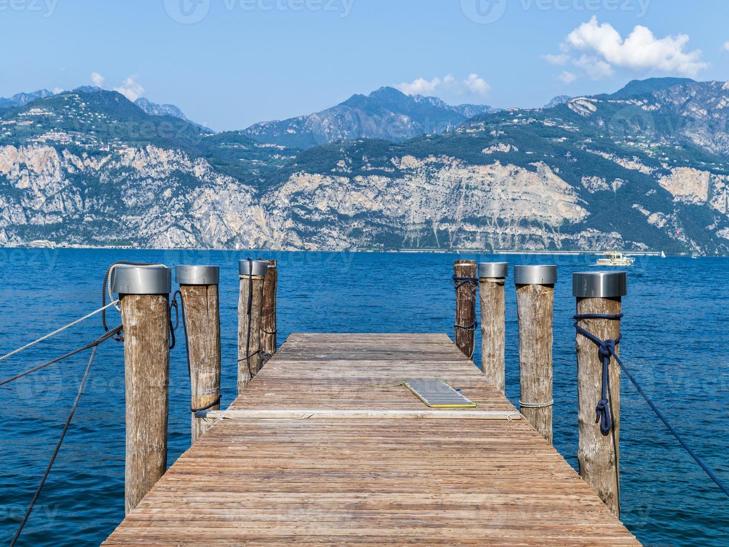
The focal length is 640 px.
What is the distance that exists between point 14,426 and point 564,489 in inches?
676

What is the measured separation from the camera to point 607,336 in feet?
17.3

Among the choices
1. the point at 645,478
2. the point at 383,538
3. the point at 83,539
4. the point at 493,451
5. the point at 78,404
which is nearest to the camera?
the point at 383,538

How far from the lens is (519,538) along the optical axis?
4219mm

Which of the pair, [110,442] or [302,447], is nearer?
[302,447]

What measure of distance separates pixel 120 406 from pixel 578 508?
729 inches

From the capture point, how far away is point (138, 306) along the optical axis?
560 cm

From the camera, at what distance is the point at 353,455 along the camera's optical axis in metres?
6.06

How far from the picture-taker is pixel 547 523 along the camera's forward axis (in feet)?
14.6

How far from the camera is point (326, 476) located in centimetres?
546

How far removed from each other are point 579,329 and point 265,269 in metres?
7.71

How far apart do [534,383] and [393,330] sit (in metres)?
31.0

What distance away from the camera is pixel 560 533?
14.1 feet

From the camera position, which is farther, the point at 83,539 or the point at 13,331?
the point at 13,331

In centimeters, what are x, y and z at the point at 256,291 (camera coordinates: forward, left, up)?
(1186, 200, -34)

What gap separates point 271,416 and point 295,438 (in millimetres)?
954

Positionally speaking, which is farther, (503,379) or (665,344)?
(665,344)

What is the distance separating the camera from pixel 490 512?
4666 millimetres

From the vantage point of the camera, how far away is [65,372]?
26.3 m

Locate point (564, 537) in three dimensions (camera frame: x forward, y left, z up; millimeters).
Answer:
(4223, -1337, -1764)

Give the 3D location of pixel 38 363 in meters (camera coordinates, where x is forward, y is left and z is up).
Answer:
(27.68, 14.10, -3.88)

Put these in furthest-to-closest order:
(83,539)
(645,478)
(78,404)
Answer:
(78,404) → (645,478) → (83,539)

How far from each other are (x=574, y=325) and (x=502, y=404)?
2980 mm
